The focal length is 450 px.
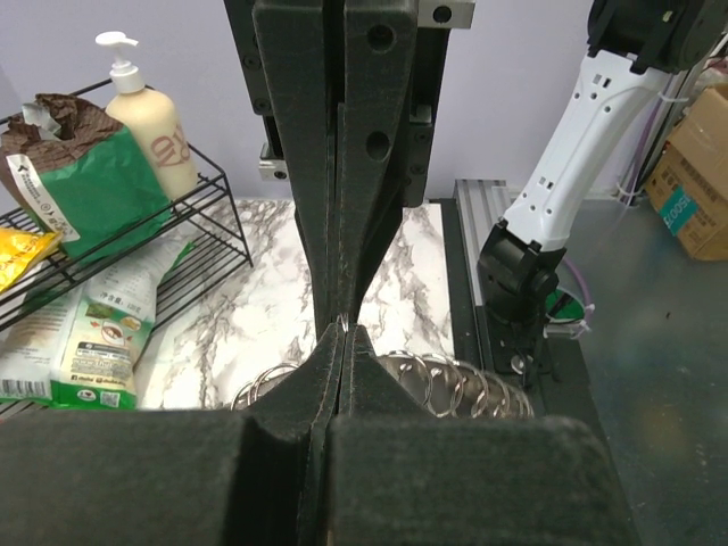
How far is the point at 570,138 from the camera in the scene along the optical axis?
0.433 metres

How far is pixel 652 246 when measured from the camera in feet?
2.305

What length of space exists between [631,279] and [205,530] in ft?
2.445

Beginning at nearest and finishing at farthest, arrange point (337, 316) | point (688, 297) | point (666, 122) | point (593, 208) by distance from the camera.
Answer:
1. point (337, 316)
2. point (688, 297)
3. point (666, 122)
4. point (593, 208)

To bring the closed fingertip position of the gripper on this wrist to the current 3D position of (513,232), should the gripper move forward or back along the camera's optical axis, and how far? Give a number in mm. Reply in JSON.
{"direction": "forward", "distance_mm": 356}

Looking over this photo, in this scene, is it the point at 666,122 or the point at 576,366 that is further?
the point at 666,122

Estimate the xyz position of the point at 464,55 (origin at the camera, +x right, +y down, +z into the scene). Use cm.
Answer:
(14.8, -33.9, 67.1)

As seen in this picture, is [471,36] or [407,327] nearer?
[407,327]

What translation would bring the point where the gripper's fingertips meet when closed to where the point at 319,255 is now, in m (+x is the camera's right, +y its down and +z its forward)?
(-0.011, -0.027, 0.010)

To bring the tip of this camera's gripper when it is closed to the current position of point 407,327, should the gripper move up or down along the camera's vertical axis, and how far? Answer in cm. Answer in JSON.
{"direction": "down", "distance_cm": 4.7}

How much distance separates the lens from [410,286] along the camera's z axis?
659 mm

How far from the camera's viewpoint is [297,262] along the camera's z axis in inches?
27.44

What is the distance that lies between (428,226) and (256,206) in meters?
0.307

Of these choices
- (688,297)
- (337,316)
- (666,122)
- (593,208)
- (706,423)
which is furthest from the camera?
(593,208)

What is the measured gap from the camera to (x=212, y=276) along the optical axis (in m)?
0.674

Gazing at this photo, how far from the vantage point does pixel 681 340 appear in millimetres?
580

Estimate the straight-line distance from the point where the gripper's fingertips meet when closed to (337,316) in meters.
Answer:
0.015

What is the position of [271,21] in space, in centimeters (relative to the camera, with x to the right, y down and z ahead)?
(-2.7, -7.4, 12.6)

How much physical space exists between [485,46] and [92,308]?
641mm

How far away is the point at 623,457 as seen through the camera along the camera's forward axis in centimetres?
47.9

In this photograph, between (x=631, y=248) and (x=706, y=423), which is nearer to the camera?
(x=706, y=423)

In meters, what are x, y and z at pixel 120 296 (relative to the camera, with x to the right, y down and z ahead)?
(-0.297, 0.021, 0.532)

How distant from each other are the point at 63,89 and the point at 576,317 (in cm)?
88.1

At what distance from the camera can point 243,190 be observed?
86.0cm

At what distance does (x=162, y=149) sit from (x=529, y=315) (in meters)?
0.498

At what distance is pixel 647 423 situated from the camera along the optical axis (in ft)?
1.654

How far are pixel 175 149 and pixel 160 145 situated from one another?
0.77 inches
